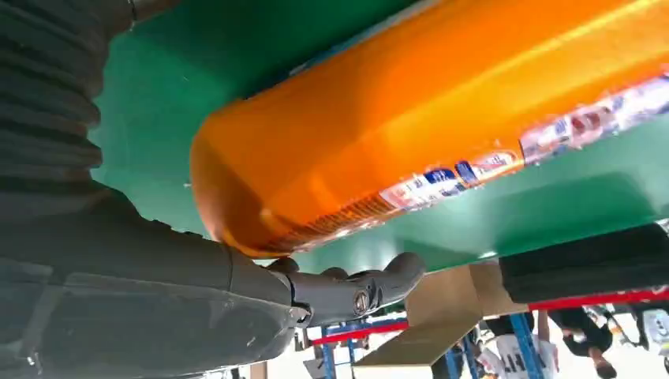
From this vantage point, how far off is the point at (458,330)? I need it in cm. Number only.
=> 82.8
